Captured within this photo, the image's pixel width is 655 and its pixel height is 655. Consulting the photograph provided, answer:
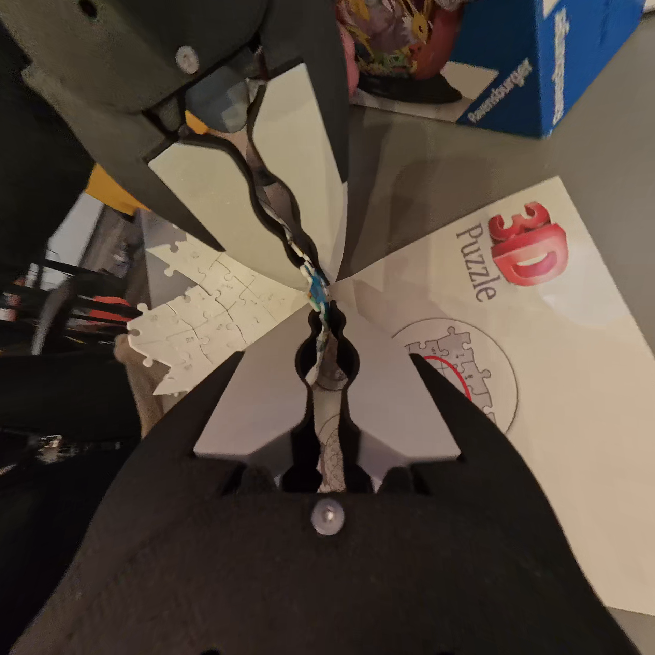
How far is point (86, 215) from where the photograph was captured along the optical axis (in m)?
3.895

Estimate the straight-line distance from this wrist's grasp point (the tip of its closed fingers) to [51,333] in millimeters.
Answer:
547

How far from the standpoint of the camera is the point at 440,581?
42 mm

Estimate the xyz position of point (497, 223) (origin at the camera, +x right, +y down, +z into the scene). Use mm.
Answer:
(79, -48, 127)

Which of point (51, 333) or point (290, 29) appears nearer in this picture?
point (290, 29)

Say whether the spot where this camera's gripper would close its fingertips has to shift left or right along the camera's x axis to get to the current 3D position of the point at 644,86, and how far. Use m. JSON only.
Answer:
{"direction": "right", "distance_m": 0.119}

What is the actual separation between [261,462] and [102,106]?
11.7cm

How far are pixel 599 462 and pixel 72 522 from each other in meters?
0.379

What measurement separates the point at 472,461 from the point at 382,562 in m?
0.032

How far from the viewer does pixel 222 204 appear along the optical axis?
0.111 metres

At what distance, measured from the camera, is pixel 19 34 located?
0.071 meters

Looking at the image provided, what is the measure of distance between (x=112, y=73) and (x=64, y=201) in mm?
236

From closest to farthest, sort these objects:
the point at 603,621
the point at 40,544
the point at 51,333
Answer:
the point at 603,621 → the point at 40,544 → the point at 51,333

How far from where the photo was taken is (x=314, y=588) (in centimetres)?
4.2

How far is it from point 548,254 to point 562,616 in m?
0.117

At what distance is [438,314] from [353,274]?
6.1 cm

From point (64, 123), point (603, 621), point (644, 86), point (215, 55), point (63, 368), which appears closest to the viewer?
point (603, 621)

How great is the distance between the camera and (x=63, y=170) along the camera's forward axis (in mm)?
214

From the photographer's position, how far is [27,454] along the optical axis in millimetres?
241

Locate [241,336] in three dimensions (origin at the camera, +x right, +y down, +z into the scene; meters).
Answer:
(-0.063, 0.007, 0.200)

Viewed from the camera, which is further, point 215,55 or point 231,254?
point 231,254

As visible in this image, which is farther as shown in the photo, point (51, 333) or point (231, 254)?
point (51, 333)

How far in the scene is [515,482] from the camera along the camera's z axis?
0.194ft

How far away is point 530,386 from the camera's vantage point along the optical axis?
0.355 ft

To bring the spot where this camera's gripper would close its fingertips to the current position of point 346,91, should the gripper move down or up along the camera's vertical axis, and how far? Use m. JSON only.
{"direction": "up", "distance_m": 0.069}

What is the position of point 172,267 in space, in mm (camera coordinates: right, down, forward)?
(-113, -43, 200)

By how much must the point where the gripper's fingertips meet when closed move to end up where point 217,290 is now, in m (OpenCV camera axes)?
(-0.082, -0.013, 0.051)
